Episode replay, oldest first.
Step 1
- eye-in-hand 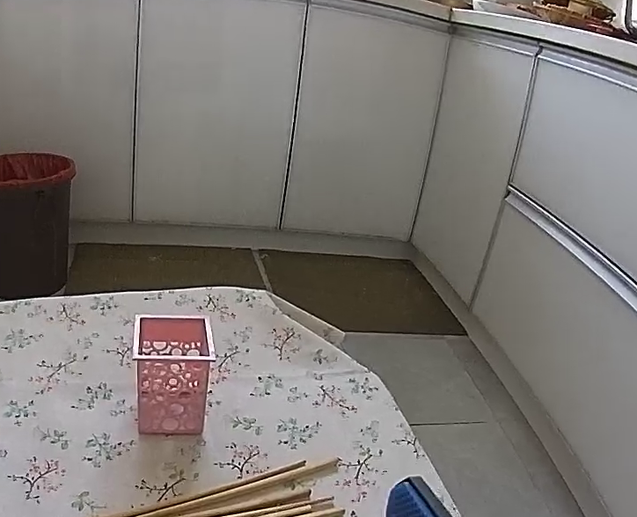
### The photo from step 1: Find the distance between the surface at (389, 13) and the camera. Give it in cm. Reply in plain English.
Depth: 130 cm.

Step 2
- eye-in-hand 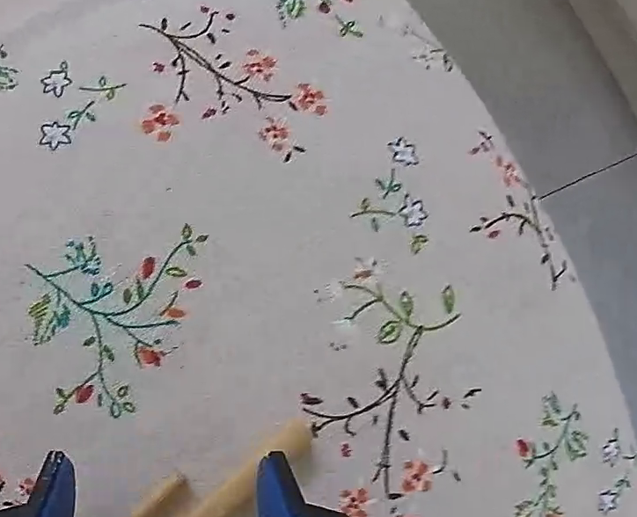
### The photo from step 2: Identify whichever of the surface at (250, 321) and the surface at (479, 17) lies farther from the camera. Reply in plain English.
That's the surface at (479, 17).

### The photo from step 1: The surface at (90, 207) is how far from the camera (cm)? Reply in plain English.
About 133 cm.

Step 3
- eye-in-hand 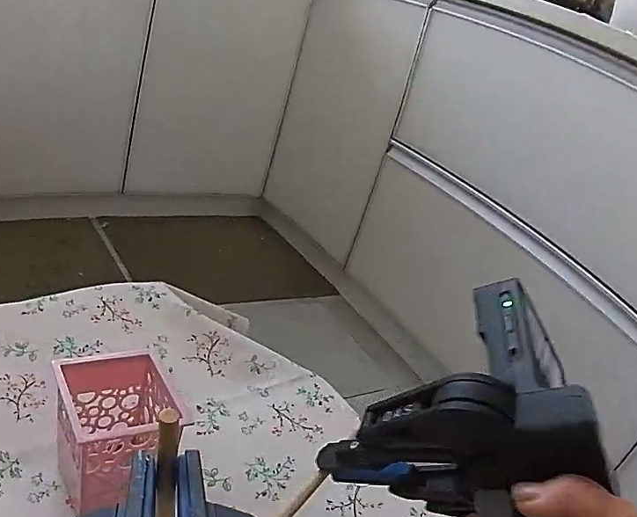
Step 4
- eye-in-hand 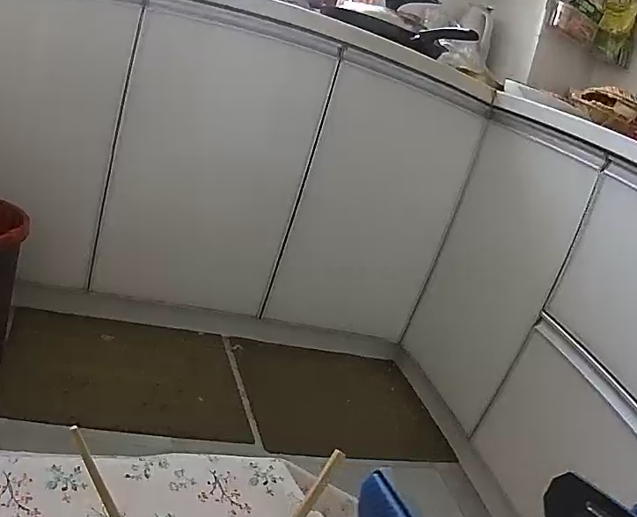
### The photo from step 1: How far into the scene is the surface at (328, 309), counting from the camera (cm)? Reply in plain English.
It's roughly 133 cm from the lens.

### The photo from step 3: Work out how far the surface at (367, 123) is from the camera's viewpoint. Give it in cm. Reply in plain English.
It's roughly 117 cm from the lens.

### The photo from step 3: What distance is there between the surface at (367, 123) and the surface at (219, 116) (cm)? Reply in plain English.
It comes to 37 cm.

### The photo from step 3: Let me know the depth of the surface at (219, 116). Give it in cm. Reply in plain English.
Depth: 130 cm.

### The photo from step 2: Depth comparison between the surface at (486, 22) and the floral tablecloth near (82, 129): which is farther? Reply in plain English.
The surface at (486, 22) lies farther out.

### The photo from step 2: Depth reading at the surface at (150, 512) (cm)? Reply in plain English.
Approximately 12 cm.

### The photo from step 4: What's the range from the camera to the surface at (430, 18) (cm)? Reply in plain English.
The depth is 144 cm.

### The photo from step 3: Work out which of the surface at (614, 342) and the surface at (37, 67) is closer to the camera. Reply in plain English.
the surface at (614, 342)

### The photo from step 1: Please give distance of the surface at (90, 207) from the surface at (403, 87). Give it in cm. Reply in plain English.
Roughly 89 cm.

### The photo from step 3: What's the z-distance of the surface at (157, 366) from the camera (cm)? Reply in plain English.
About 36 cm.

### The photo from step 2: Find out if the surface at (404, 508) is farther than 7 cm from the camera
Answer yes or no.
Yes.

